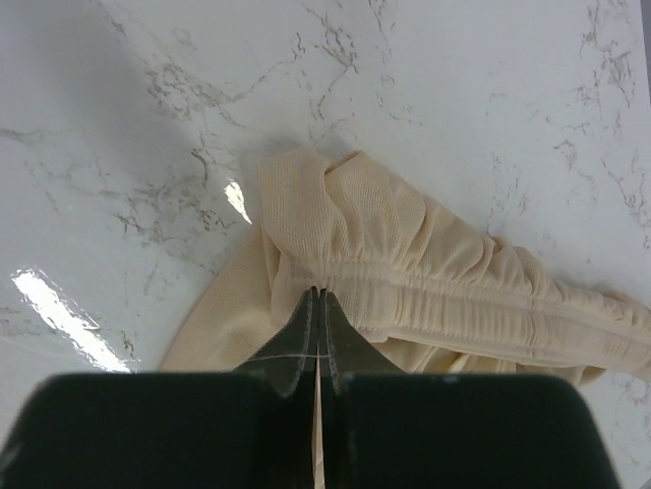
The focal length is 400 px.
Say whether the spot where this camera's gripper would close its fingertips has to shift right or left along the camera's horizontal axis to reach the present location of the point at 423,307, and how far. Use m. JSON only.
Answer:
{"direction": "right", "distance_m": 0.050}

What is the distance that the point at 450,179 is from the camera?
0.650 feet

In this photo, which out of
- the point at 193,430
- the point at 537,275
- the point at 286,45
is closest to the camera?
the point at 193,430

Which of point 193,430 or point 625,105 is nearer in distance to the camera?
point 193,430

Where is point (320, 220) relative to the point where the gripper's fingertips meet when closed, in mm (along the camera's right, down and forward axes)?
(1, -30, 7)

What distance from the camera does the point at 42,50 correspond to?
0.126 metres

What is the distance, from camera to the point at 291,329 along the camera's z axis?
0.105 m

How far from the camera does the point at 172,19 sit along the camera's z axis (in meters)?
0.137

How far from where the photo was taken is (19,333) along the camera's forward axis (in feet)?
0.470

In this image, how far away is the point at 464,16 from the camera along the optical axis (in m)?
0.179

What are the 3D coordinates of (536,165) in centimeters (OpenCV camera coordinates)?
(11.7, -4.4, 21.7)

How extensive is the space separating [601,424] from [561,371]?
0.384ft

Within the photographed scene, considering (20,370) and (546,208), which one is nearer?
(20,370)

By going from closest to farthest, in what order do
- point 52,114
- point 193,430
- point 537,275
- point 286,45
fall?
point 193,430
point 52,114
point 286,45
point 537,275

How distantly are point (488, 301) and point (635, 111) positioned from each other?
6.02 inches

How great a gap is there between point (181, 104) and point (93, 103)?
1.13 inches

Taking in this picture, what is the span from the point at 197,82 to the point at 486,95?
13.6 centimetres

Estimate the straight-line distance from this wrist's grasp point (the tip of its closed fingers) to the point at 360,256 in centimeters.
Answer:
3.0

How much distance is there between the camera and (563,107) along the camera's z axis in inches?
8.44

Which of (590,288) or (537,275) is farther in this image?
(590,288)

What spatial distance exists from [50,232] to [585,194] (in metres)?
0.275

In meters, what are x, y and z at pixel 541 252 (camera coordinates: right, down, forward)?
(0.130, 0.004, 0.236)

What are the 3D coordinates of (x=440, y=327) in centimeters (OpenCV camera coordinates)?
(5.8, 4.0, 19.5)

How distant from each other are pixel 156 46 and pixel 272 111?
4.6 cm

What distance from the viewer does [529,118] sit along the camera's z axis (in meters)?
0.207

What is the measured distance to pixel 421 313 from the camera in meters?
0.190

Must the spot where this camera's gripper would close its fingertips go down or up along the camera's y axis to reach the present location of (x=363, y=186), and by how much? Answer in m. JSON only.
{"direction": "up", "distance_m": 0.045}
